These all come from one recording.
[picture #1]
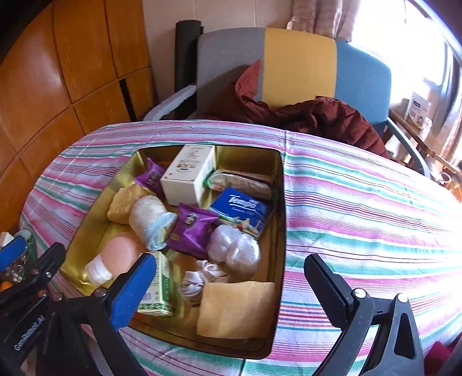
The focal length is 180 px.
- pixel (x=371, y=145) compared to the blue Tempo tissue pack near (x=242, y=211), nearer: The blue Tempo tissue pack near (x=242, y=211)
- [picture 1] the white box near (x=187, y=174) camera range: 22.8 cm
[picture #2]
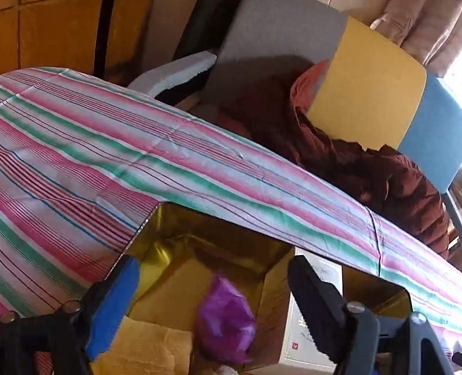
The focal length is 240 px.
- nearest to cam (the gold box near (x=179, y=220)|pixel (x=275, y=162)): The gold box near (x=179, y=220)
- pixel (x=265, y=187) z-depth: 31.4 cm
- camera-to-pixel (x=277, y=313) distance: 15.3 cm
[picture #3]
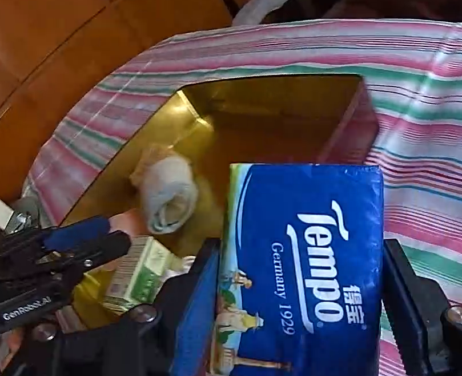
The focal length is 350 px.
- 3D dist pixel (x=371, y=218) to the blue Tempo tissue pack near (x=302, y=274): 2.7 cm
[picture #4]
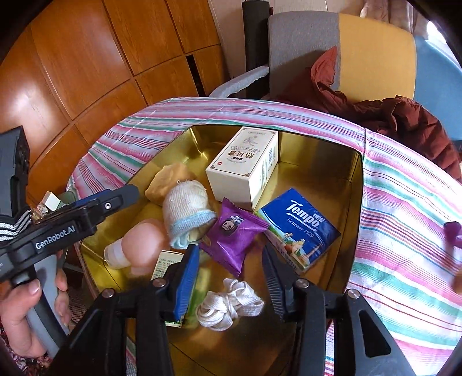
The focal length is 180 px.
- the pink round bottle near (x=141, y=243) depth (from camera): 17.3 cm
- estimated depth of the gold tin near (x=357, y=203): 13.7 cm
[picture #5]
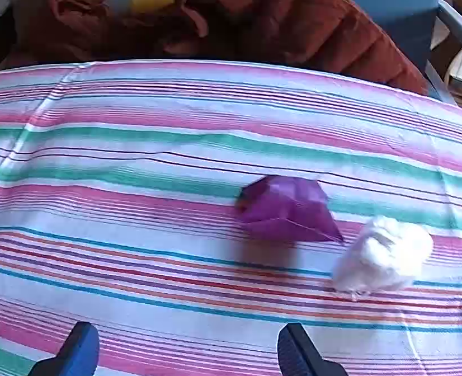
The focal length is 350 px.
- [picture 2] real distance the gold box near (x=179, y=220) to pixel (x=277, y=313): 10.8 cm
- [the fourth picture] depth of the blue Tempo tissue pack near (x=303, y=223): 14.9 cm
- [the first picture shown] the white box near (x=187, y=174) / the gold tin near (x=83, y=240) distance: 19.1 cm
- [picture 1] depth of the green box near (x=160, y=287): 15.7 cm
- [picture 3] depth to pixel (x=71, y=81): 94.8 cm
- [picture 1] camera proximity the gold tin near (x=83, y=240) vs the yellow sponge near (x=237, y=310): The yellow sponge
